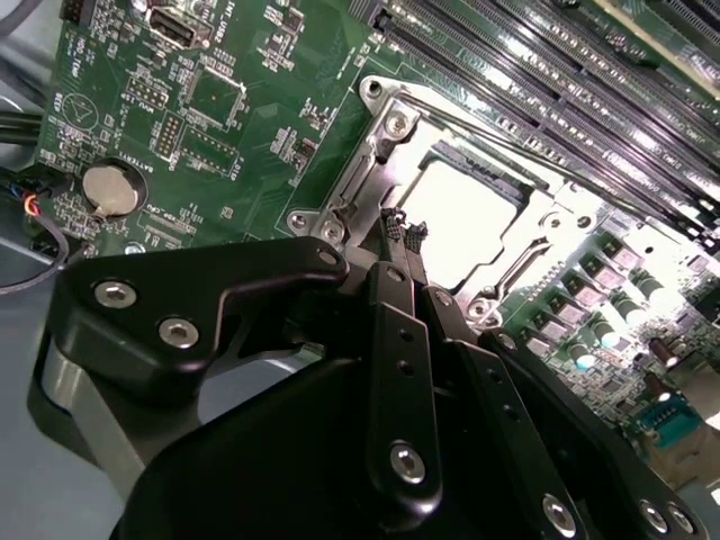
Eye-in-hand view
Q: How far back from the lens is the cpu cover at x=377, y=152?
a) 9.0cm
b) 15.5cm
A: b)
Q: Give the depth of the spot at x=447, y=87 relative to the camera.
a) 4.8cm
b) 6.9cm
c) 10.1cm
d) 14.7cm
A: d)
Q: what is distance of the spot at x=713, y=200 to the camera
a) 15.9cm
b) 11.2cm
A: a)
